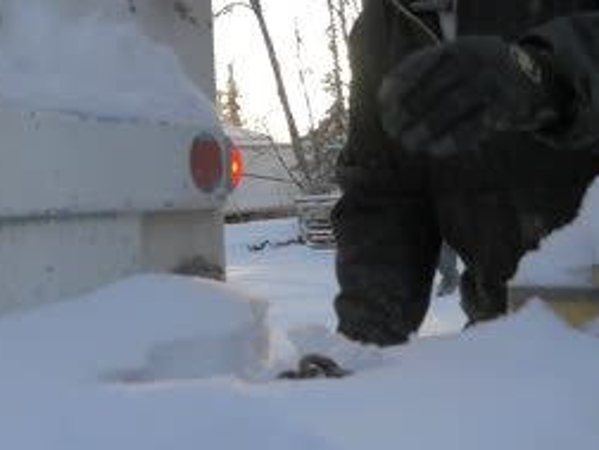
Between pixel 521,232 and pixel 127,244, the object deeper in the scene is pixel 521,232.
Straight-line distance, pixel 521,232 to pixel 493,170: 0.09m.
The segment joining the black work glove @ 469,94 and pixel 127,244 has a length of 0.41m.
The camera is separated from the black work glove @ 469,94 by 1.42m.
